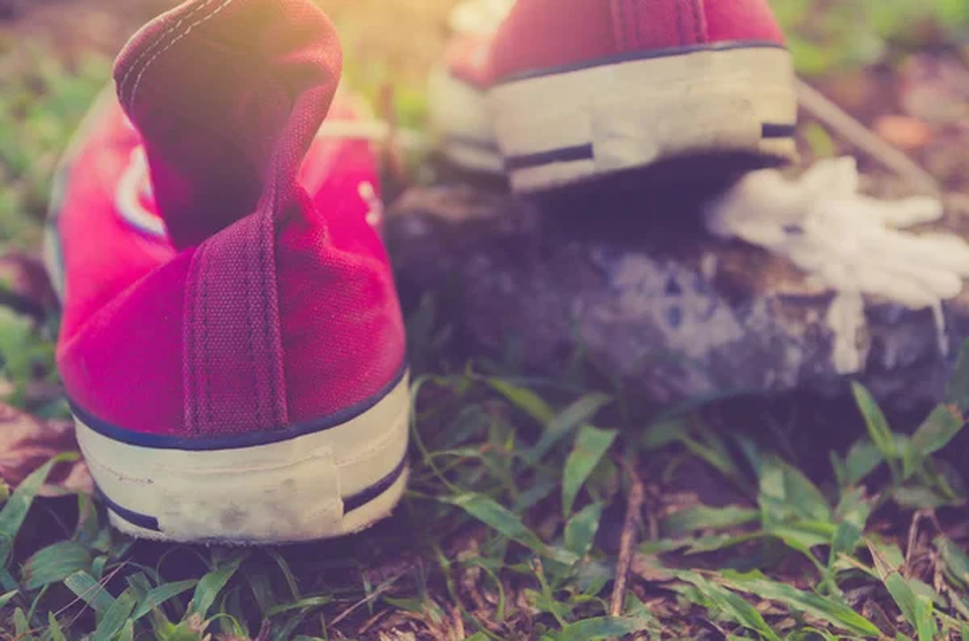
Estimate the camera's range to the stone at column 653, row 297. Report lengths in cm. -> 36.0
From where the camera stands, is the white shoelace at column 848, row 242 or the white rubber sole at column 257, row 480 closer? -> white rubber sole
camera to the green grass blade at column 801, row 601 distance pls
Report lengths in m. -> 0.308
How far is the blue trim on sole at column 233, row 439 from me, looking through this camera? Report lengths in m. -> 0.286
